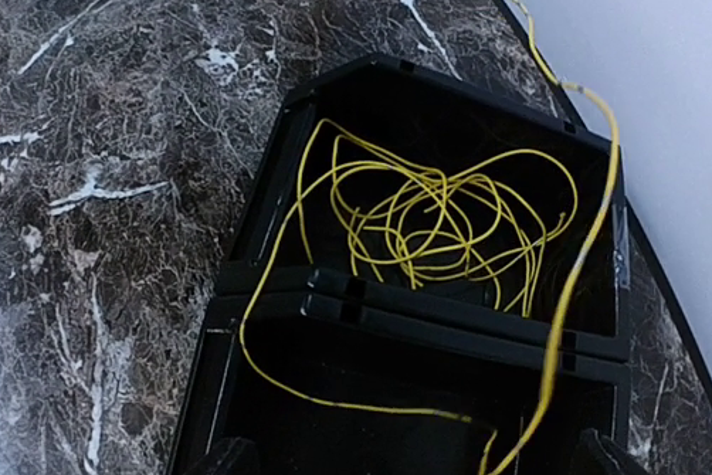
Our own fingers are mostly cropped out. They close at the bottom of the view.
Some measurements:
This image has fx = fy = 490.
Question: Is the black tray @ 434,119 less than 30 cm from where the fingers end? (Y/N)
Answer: Y

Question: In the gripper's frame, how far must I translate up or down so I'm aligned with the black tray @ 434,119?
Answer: 2.7 cm up

